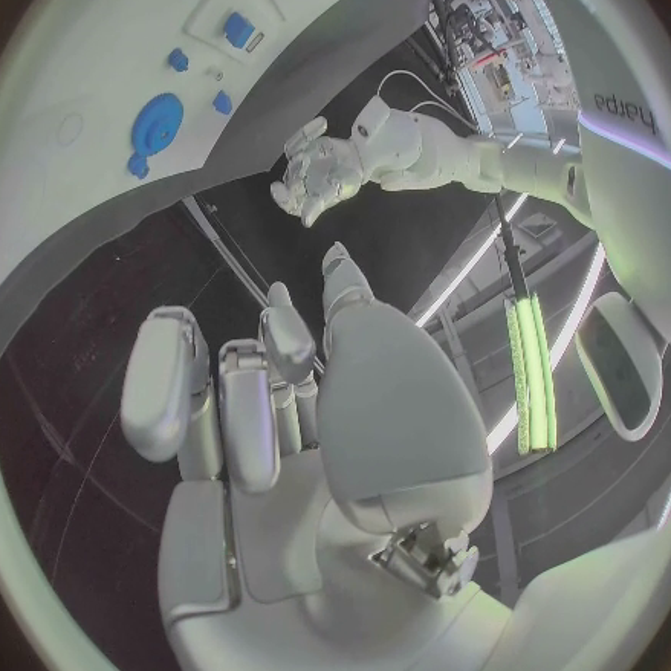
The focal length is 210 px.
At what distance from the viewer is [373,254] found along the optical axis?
4.037ft

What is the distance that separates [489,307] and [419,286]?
2334mm

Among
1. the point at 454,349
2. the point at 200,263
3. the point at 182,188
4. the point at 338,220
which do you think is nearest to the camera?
the point at 182,188

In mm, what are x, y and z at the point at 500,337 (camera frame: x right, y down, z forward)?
(2400, 41, 2438)

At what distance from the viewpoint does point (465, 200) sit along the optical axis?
3.995 ft

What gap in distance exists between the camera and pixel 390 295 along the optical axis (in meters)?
1.38

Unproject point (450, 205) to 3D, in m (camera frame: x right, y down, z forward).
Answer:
(0.810, -0.728, 1.207)

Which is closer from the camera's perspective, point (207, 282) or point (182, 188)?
point (182, 188)

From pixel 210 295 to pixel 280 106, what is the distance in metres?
0.64

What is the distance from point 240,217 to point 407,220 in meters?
0.99

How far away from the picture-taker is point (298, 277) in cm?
110.1

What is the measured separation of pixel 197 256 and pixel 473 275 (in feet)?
11.82

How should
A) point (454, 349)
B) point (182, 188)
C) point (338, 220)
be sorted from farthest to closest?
1. point (454, 349)
2. point (338, 220)
3. point (182, 188)

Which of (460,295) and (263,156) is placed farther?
(460,295)

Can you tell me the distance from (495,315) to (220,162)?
361.3 cm

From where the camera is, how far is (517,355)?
47.8cm

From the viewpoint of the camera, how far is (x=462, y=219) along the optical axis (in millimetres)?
1277

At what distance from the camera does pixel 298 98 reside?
0.34 meters

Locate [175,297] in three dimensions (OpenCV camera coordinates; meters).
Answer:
(-0.607, -0.110, 0.636)

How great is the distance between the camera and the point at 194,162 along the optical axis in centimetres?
24.3

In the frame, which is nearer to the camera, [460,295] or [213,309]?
[213,309]

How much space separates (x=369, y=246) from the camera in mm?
1202

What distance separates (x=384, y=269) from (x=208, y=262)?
1.02 meters
